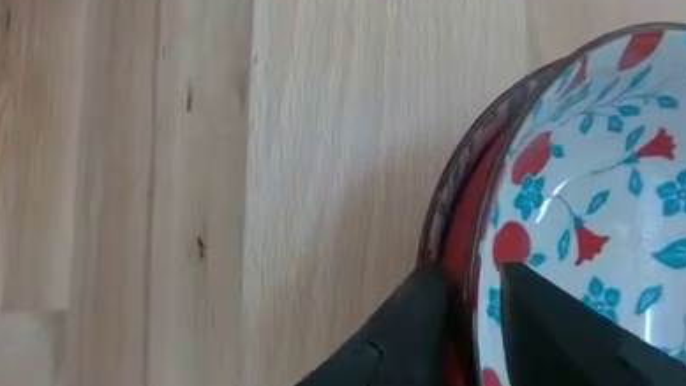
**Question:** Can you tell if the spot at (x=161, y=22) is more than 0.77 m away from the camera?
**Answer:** No

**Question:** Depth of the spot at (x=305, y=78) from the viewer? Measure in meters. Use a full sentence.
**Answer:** From where the picture was taken, the spot at (x=305, y=78) is about 0.329 m away.

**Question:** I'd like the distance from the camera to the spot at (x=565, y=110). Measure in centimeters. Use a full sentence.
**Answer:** The spot at (x=565, y=110) is at a depth of 14.2 cm.

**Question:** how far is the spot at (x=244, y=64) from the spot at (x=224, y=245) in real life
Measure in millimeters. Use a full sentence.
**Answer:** Between the spot at (x=224, y=245) and the spot at (x=244, y=64), the distance is 100 mm.

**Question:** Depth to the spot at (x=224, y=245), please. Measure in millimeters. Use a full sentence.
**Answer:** From the viewpoint of this photo, the spot at (x=224, y=245) is 310 mm away.

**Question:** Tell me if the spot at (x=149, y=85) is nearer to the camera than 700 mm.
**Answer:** Yes

